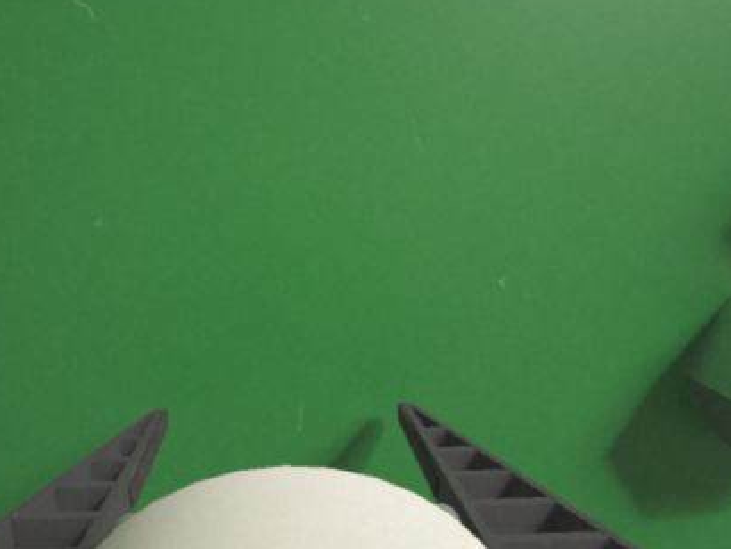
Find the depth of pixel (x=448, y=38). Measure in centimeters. 12.6cm or so.
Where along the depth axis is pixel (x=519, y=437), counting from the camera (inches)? Close to 5.9in.
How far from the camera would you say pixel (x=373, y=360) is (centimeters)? It's roughly 13.9cm from the lens.
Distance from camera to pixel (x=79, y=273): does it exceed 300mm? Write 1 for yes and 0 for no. 0
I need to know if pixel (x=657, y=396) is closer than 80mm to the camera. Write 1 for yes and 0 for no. 0
